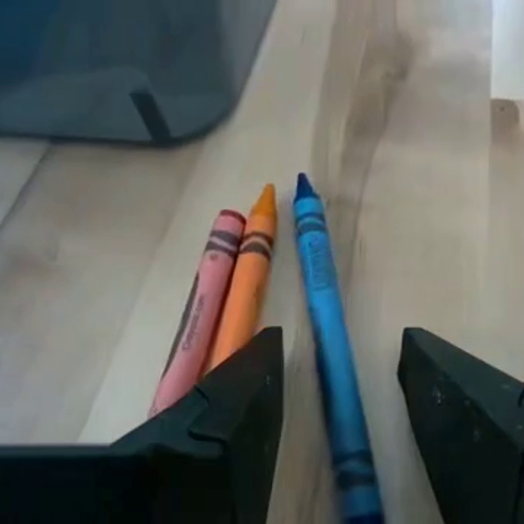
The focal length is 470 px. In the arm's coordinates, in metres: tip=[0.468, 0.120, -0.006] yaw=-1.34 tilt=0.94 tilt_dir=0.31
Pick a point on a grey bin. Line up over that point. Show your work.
Grey bin: at (112, 70)
Going straight down, the gripper lands at: (346, 348)
Offset right in the image ≈ -0.059 m
Offset up in the image ≈ 0.069 m
Image right, in the arm's axes = (cos(yaw), sin(yaw)) = (cos(-1.34), sin(-1.34)) = (0.229, -0.973)
Image up, in the arm's axes = (-sin(yaw), cos(yaw)) = (0.973, 0.229)
Move = offset right × image right + offset up × image up = -0.059 × (0.229, -0.973) + 0.069 × (0.973, 0.229) = (0.054, 0.073) m
Goal = tip + move = (0.468, 0.120) + (0.054, 0.073) = (0.522, 0.193) m
Length of the move = √(0.054² + 0.073²) = 0.091 m
Lined up before moving (within 0.02 m)? 0.091 ≥ 0.02, so no
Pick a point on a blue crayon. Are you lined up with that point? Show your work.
Blue crayon: at (351, 456)
Going straight down, the gripper lands at: (346, 348)
Offset right in the image ≈ -0.001 m
Offset up in the image ≈ -0.025 m
Image right, in the arm's axes = (cos(yaw), sin(yaw)) = (cos(-1.34), sin(-1.34)) = (0.229, -0.973)
Image up, in the arm's axes = (-sin(yaw), cos(yaw)) = (0.973, 0.229)
Move = offset right × image right + offset up × image up = -0.001 × (0.229, -0.973) + (-0.025) × (0.973, 0.229) = (-0.025, -0.005) m
Goal = tip + move = (0.468, 0.120) + (-0.025, -0.005) = (0.443, 0.115) m
Length of the move = √((-0.025)² + (-0.005)²) = 0.025 m
Lined up (within 0.02 m)? 0.025 ≥ 0.02, so no
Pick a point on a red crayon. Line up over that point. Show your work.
Red crayon: at (216, 268)
Going straight down, the gripper lands at: (346, 348)
Offset right in the image ≈ -0.031 m
Offset up in the image ≈ 0.020 m
Image right, in the arm's axes = (cos(yaw), sin(yaw)) = (cos(-1.34), sin(-1.34)) = (0.229, -0.973)
Image up, in the arm's axes = (-sin(yaw), cos(yaw)) = (0.973, 0.229)
Move = offset right × image right + offset up × image up = -0.031 × (0.229, -0.973) + 0.020 × (0.973, 0.229) = (0.012, 0.035) m
Goal = tip + move = (0.468, 0.120) + (0.012, 0.035) = (0.480, 0.155) m
Length of the move = √(0.012² + 0.035²) = 0.037 m
Lined up before moving (within 0.02 m)? 0.037 ≥ 0.02, so no
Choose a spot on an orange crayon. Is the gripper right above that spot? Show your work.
Orange crayon: at (251, 270)
Going straight down, the gripper lands at: (346, 348)
Offset right in the image ≈ -0.022 m
Offset up in the image ≈ 0.019 m
Image right, in the arm's axes = (cos(yaw), sin(yaw)) = (cos(-1.34), sin(-1.34)) = (0.229, -0.973)
Image up, in the arm's axes = (-sin(yaw), cos(yaw)) = (0.973, 0.229)
Move = offset right × image right + offset up × image up = -0.022 × (0.229, -0.973) + 0.019 × (0.973, 0.229) = (0.013, 0.026) m
Goal = tip + move = (0.468, 0.120) + (0.013, 0.026) = (0.481, 0.146) m
Length of the move = √(0.013² + 0.026²) = 0.029 m
Lined up (within 0.02 m)? 0.029 ≥ 0.02, so no
